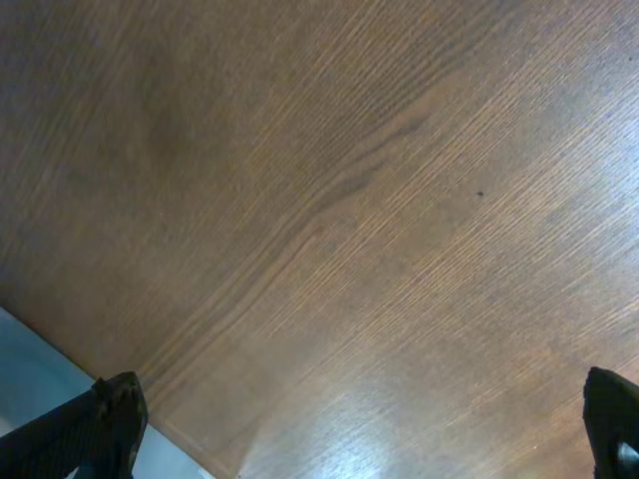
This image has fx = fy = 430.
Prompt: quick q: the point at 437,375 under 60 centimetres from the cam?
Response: Yes

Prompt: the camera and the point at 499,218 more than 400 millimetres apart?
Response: No

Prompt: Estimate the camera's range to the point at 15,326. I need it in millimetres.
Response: ~388 millimetres

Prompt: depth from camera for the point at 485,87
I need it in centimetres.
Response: ~24.5 centimetres

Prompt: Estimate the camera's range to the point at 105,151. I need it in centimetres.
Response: ~31.8 centimetres

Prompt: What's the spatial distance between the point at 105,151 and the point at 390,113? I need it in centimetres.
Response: ~20.4 centimetres

